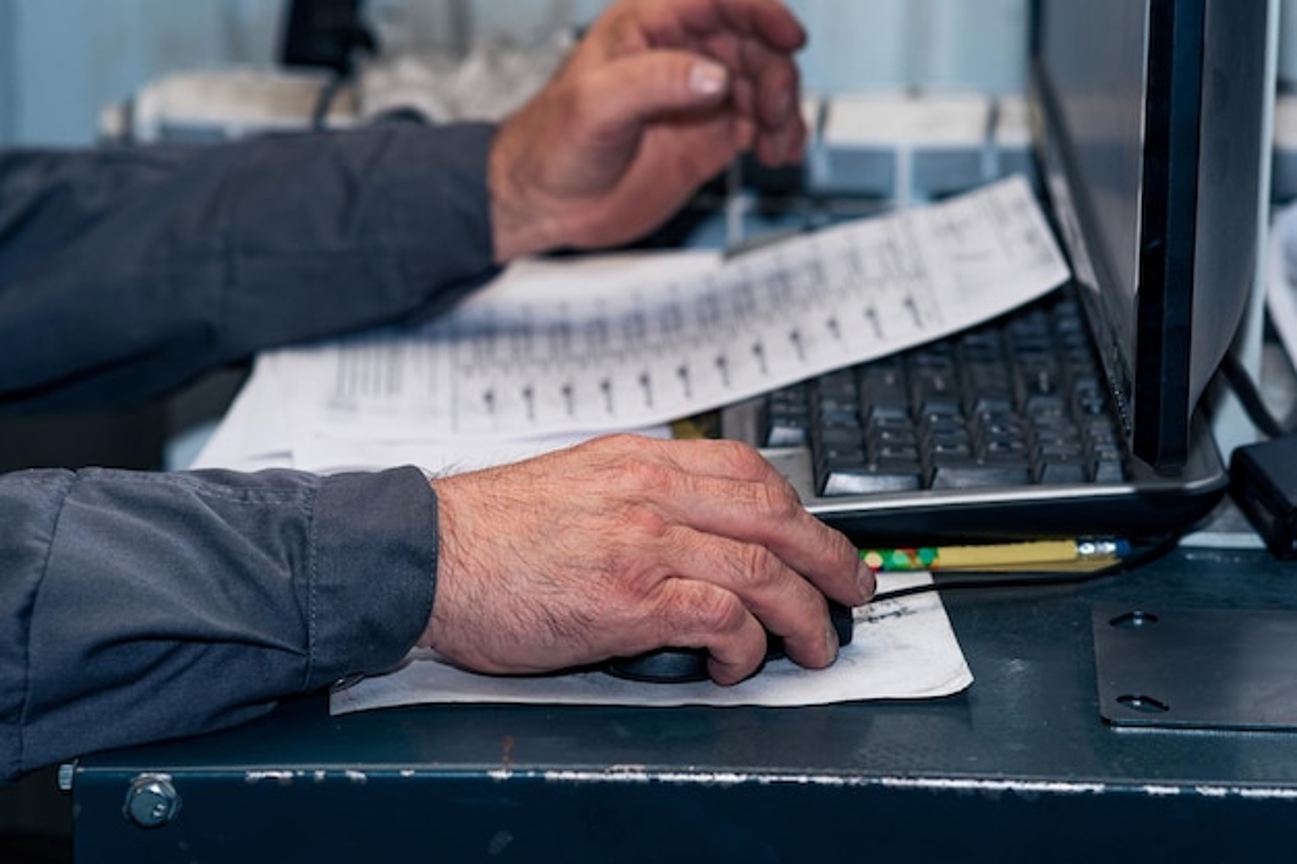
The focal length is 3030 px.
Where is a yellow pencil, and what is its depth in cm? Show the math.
Pixel: (1001, 556)
Opposite edges: (865, 560), (1128, 552)
Apparent size = sqrt((1128 - 865)^2 + (560 - 552)^2) = 263 px
True size: about 10.3 cm
Depth = focal length * true size / apparent size = 3030 * 10.3 / 263 = 118.7 cm
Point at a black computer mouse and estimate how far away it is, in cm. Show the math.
Pixel: (697, 657)
Opposite edges: (610, 674), (854, 624)
Apparent size = sqrt((854 - 610)^2 + (674 - 624)^2) = 249 px
True size: about 8.9 cm
Depth = focal length * true size / apparent size = 3030 * 8.9 / 249 = 108.3 cm
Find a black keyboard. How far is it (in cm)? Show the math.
Pixel: (958, 413)
Opposite edges: (763, 438), (1107, 392)
Apparent size = sqrt((1107 - 763)^2 + (438 - 392)^2) = 347 px
True size: about 14.4 cm
Depth = focal length * true size / apparent size = 3030 * 14.4 / 347 = 125.7 cm
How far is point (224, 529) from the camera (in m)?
1.080
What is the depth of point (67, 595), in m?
1.056
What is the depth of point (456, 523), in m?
1.086
